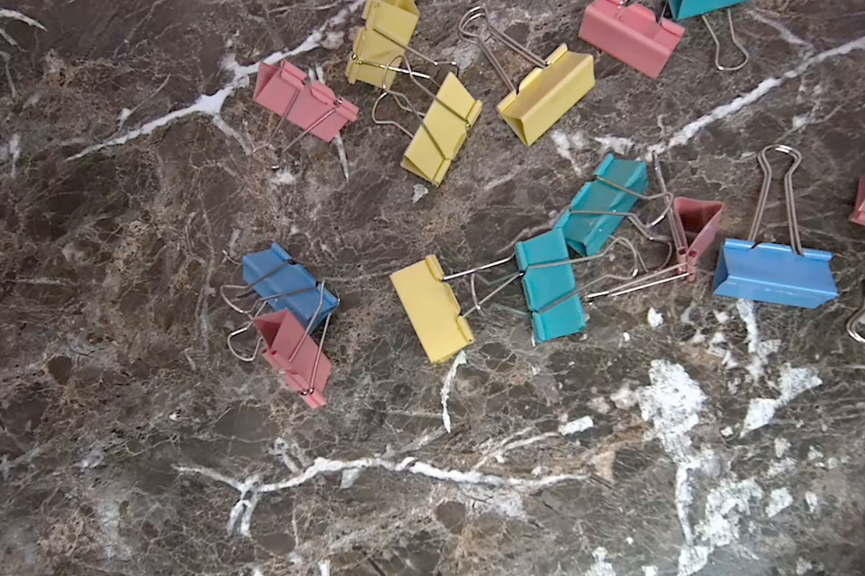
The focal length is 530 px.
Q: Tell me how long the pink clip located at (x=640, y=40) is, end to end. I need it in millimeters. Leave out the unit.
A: 51
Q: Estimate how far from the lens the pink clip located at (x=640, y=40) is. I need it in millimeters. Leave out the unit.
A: 283
